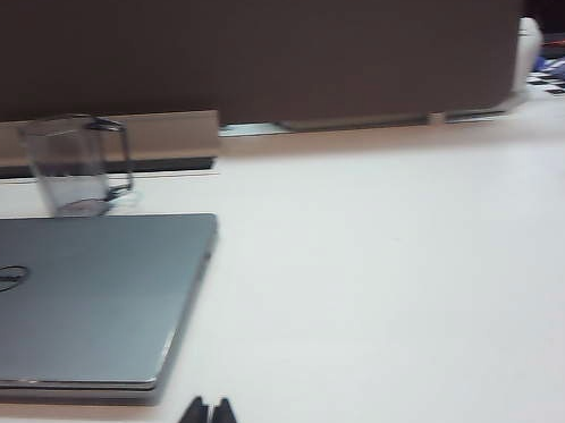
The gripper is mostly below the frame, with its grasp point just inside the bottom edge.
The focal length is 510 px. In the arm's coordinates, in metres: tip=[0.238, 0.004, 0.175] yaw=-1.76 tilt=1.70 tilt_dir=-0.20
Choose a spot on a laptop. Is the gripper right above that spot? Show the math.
Laptop: at (25, 310)
Going straight down, the gripper lands: below the picture
Error right in the picture ≈ -0.182 m
Error up in the picture ≈ 0.251 m
Picture right, in the arm's axes = (cos(yaw), sin(yaw)) = (cos(-1.76), sin(-1.76)) = (-0.188, -0.982)
Picture up, in the arm's axes = (-sin(yaw), cos(yaw)) = (0.982, -0.188)
Move = error right × picture right + error up × picture up = -0.182 × (-0.188, -0.982) + 0.251 × (0.982, -0.188) = (0.281, 0.132) m
Target = tip + move = (0.238, 0.004) + (0.281, 0.132) = (0.519, 0.136) m
Length of the move = √(0.281² + 0.132²) = 0.310 m
Lined up (within 0.02 m)? 0.310 ≥ 0.02, so no
